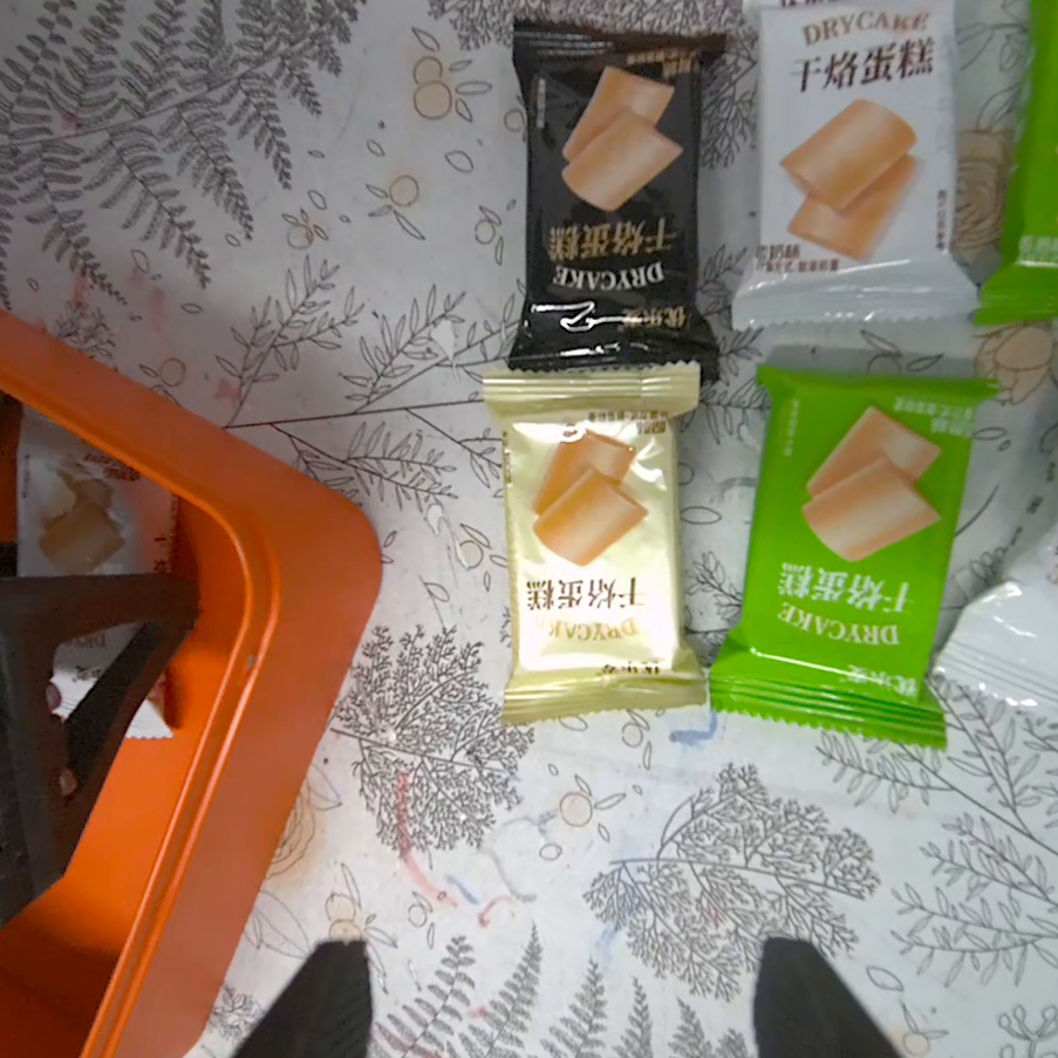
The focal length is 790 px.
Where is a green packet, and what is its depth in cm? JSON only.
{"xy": [826, 654], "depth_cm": 18.5}
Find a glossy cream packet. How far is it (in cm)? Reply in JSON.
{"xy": [600, 654], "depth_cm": 20.0}
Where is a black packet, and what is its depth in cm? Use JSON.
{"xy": [608, 263], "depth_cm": 19.2}
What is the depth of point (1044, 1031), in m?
0.19
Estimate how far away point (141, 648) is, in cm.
21.6
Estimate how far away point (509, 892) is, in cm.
22.2
